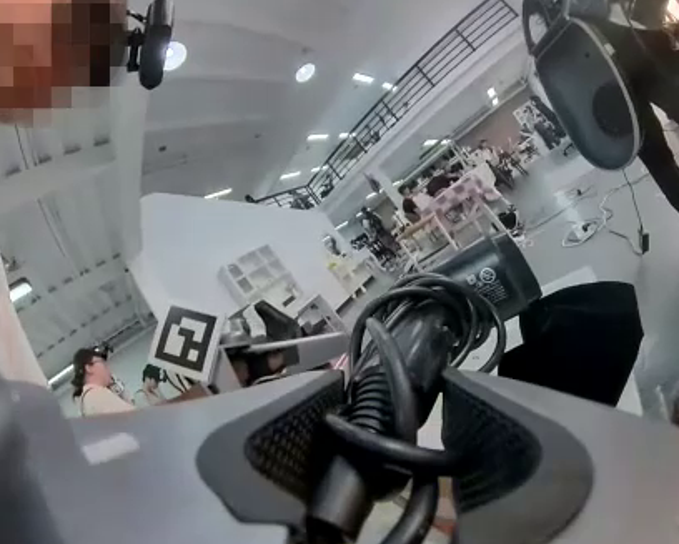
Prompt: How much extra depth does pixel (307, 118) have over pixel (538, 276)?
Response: about 569 cm

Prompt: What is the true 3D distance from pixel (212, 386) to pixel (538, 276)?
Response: about 171 cm

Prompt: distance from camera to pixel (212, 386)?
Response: about 21 cm

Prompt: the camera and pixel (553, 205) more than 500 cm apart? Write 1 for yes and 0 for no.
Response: 0

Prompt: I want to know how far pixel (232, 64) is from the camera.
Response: about 456 cm

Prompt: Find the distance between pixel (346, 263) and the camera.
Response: about 567 cm

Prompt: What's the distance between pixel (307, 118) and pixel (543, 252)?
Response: about 758 cm

